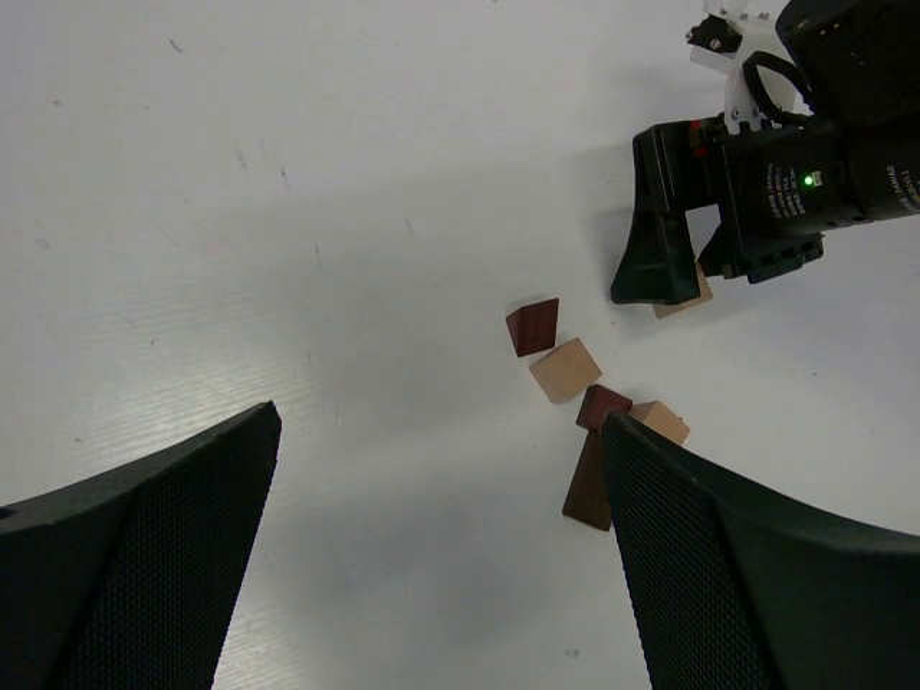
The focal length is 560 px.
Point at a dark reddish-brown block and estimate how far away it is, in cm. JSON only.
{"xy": [532, 324], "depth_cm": 37.3}
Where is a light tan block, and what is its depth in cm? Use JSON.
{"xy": [567, 370], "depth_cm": 36.1}
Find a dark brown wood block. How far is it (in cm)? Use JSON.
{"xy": [585, 506], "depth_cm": 36.9}
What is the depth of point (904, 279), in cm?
49.9
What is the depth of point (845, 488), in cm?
43.8
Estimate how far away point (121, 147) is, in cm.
34.0
